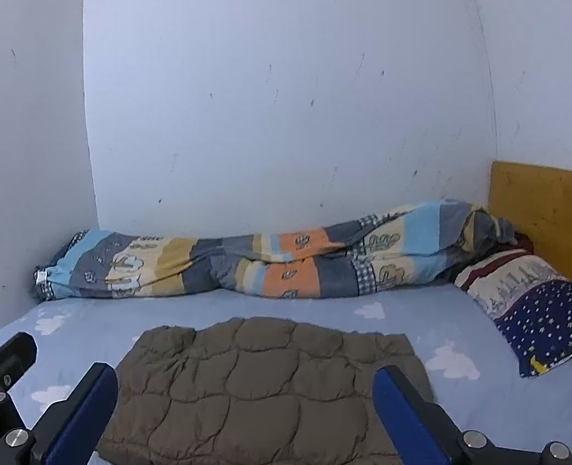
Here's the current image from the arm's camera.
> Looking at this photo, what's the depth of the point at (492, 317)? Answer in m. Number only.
0.758
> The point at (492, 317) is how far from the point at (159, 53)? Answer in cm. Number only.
153.1
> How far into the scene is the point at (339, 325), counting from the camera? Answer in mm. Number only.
807
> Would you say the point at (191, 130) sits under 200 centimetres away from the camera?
Yep
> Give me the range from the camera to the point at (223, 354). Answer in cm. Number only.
47.7
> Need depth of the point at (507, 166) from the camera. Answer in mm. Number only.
1164
